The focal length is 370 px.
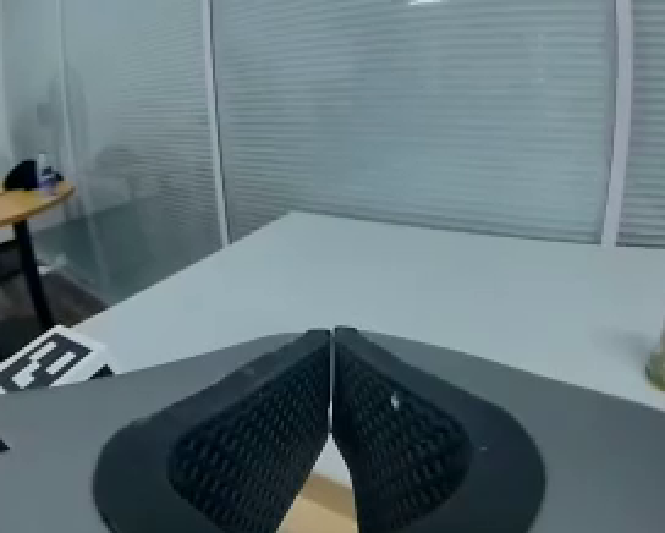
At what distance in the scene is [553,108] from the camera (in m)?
0.657

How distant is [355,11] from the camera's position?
2.411 ft

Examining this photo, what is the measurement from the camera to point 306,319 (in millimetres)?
591

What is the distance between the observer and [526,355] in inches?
18.87

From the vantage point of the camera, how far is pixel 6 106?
1.915 m

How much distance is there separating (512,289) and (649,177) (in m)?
0.404

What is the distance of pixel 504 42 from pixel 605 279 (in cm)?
51.3

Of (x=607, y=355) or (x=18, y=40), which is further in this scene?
(x=18, y=40)

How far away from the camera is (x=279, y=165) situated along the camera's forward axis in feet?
3.339

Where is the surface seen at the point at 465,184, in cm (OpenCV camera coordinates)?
(30.9, -17.8, 81.3)

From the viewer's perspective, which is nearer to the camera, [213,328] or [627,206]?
[213,328]

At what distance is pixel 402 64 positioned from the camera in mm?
750

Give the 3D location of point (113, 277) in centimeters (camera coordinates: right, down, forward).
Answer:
(-112.4, 10.5, 178.9)

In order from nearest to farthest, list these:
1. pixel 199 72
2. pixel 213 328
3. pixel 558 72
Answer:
pixel 213 328
pixel 558 72
pixel 199 72

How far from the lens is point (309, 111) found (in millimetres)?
905

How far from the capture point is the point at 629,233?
69.2cm

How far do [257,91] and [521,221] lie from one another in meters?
0.774

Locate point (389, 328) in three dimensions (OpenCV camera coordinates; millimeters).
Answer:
(84, 93, 561)

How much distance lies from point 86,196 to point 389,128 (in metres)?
1.599

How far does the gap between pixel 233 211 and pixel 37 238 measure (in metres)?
2.075

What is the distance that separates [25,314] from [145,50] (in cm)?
169.6

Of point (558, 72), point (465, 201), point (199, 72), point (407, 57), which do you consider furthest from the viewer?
point (199, 72)
